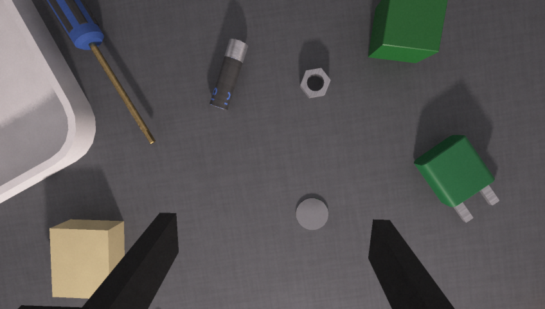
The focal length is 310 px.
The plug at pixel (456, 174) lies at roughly 0.218 meters from the camera.
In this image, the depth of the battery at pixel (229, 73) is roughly 0.224 meters.
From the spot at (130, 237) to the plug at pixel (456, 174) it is 0.252 meters.
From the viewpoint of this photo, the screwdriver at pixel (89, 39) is 0.222 meters away.
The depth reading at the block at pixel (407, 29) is 0.196 meters.
